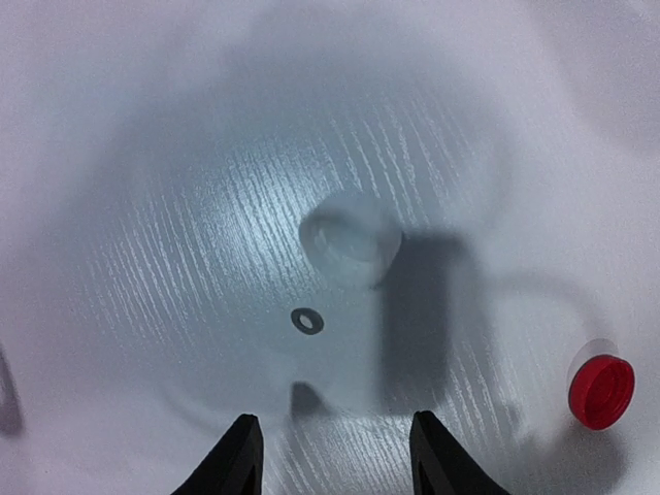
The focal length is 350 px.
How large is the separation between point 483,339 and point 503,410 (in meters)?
0.034

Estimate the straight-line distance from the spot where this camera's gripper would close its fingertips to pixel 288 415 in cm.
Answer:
3.8

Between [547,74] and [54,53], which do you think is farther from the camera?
[54,53]

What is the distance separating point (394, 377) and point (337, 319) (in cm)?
3.1

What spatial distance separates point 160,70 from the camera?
136 millimetres

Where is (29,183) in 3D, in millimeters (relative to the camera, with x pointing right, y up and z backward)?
(-155, 31, -140)

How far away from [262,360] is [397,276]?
0.195 feet

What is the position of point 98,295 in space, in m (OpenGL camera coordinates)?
(-0.099, -0.024, -0.134)

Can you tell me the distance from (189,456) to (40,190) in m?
0.148

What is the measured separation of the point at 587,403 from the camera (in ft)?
0.361

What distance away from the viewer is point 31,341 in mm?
137

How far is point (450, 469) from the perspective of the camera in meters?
0.061

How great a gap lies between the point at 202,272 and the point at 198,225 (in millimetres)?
18

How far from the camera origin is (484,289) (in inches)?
4.81

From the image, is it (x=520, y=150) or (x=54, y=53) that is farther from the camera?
(x=54, y=53)

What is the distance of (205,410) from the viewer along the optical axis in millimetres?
128

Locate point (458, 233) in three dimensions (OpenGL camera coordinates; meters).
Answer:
(0.050, 0.003, -0.124)

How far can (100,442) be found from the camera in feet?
0.432

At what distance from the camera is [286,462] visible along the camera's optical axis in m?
0.125

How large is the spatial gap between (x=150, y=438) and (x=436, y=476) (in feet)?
0.417

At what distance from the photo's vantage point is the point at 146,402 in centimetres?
13.0

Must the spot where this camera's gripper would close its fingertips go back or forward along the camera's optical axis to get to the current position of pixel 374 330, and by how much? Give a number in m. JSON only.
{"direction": "forward", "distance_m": 0.031}

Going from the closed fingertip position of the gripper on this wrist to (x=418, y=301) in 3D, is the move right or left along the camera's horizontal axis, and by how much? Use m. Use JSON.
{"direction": "right", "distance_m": 0.035}

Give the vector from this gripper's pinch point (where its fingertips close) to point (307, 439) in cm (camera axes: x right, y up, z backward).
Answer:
(-0.6, -2.7, -3.1)
